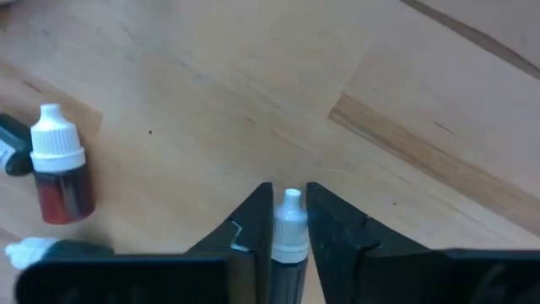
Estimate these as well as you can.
How far away from the fingertips is the red-labelled bottle at (59, 160)? A rough figure will do. Answer in a sentence.

The distance from the fingertips to the red-labelled bottle at (59, 160) is 9 centimetres.

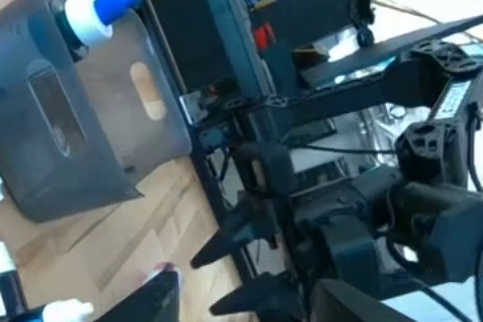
How far away from the fingertips is the white cap at (65, 313)? A rough figure will do. Answer in a sentence.

The distance from the fingertips to the white cap at (65, 313) is 12 centimetres.

